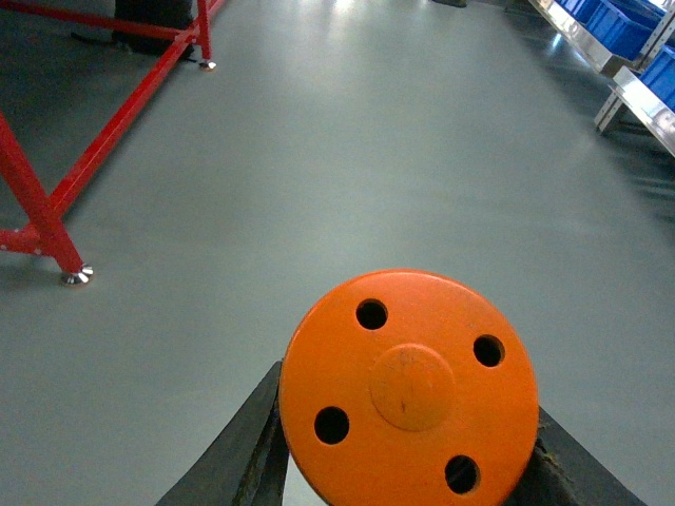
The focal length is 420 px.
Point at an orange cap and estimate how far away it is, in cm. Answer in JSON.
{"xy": [408, 390], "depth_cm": 7.0}
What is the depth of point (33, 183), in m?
0.94
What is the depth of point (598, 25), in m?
2.41
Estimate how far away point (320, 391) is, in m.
0.07
